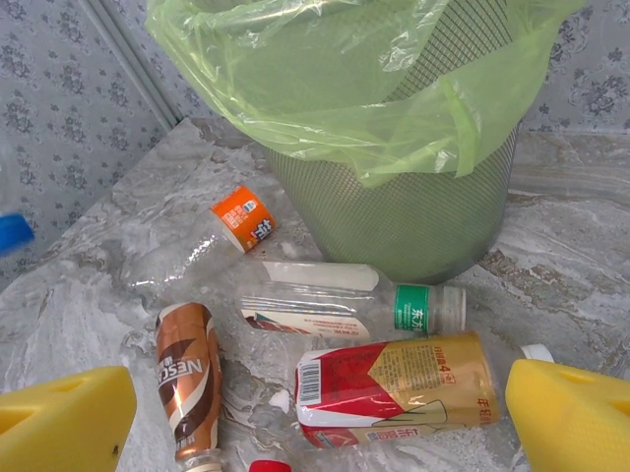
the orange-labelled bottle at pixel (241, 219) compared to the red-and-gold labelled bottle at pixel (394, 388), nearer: the red-and-gold labelled bottle
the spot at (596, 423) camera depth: 6.5 cm
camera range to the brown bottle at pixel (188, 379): 33.0 cm
